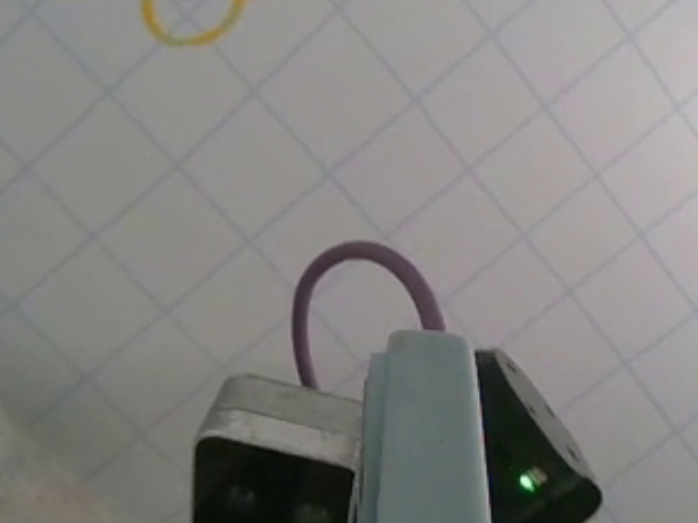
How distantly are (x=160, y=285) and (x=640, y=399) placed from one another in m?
0.399

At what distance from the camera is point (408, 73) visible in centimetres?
66.1

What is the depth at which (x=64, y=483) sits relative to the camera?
65.3cm

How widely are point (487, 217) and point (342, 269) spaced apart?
12.0 centimetres

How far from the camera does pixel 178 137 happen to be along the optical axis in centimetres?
67.6

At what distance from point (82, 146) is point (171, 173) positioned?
0.219ft

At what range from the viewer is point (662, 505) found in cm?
74.6

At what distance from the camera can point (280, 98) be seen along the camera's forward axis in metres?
0.667

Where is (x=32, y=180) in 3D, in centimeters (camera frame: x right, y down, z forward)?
(-23.5, -5.9, 68.6)

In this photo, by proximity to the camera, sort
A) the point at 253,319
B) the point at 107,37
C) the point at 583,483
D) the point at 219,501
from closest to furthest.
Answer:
the point at 219,501 < the point at 583,483 < the point at 107,37 < the point at 253,319

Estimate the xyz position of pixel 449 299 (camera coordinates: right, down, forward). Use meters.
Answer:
(0.080, 0.030, 0.703)

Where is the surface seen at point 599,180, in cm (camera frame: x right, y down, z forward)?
(19.2, -6.1, 67.6)

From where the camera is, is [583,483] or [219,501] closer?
[219,501]

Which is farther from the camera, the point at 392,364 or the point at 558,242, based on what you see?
the point at 558,242

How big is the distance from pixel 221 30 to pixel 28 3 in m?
0.136

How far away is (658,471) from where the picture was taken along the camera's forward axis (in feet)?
2.421

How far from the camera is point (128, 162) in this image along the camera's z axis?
0.681 m

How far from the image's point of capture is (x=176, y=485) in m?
0.744

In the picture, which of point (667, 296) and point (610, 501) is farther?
point (610, 501)

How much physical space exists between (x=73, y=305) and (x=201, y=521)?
1.697ft

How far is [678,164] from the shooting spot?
67.2cm

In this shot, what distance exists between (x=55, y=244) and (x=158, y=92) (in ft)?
0.466

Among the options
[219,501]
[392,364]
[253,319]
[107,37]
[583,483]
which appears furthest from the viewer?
[253,319]
